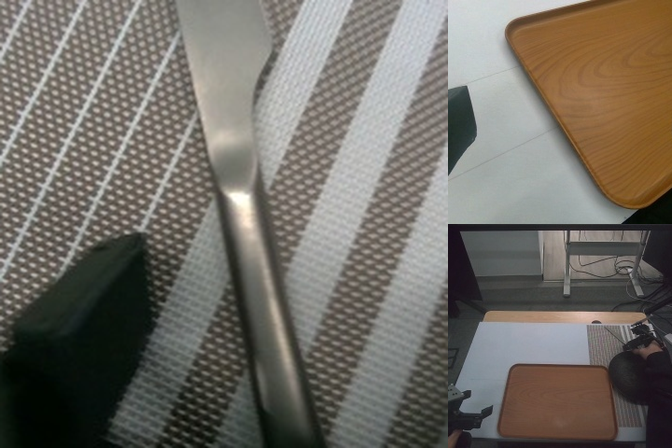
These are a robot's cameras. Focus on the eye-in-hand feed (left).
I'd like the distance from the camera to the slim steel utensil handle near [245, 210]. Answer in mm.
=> 100 mm
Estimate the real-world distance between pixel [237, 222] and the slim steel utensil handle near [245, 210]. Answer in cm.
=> 0.3 cm
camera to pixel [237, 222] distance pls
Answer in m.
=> 0.100 m
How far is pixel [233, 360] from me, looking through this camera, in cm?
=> 10.0 cm
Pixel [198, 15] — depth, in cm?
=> 11.2 cm
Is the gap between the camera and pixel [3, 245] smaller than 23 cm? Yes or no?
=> yes
